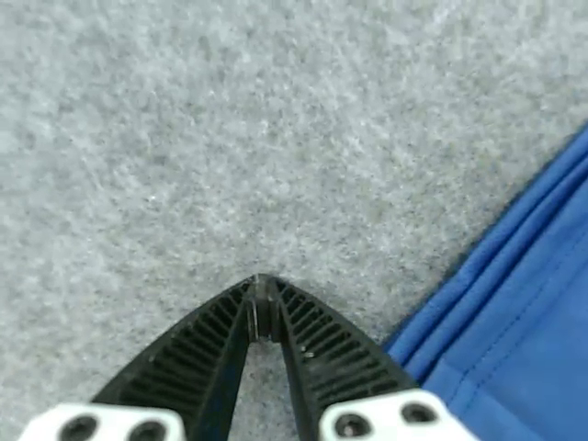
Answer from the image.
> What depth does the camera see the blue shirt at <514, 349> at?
11.9 cm
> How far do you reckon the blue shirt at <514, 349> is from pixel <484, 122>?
6.4 cm
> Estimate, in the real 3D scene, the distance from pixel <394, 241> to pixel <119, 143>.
8.0 cm
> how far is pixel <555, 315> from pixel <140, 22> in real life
13.7 cm
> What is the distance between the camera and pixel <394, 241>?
11.9 cm
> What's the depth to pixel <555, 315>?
11.7 cm
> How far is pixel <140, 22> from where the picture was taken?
10.8 cm
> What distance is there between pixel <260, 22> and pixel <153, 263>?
7.1 cm
